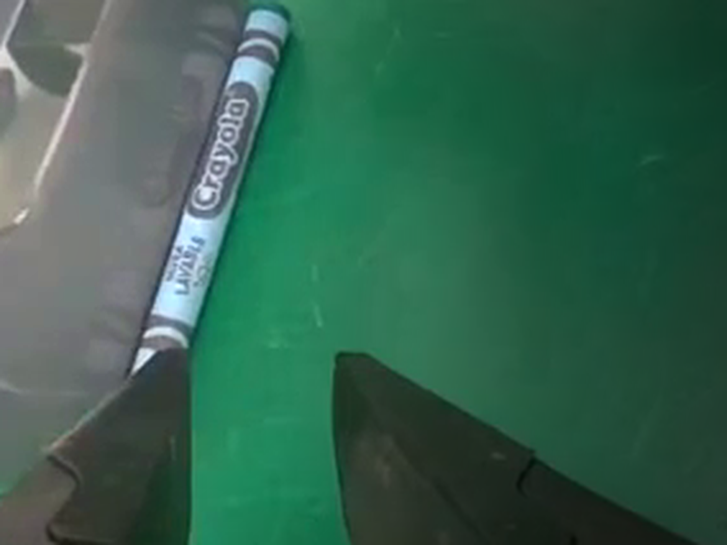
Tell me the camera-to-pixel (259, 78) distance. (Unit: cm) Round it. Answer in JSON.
{"answer_cm": 16}
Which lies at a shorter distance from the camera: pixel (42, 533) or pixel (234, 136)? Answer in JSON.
{"answer": "pixel (42, 533)"}
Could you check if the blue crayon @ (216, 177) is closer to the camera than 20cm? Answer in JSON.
{"answer": true}
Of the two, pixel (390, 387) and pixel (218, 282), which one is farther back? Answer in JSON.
{"answer": "pixel (218, 282)"}
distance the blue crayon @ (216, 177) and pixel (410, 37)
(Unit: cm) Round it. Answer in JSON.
{"answer_cm": 5}
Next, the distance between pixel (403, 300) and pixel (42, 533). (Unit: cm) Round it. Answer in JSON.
{"answer_cm": 10}
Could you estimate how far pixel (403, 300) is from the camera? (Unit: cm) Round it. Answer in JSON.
{"answer_cm": 15}
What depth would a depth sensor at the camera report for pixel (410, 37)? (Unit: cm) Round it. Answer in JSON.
{"answer_cm": 17}
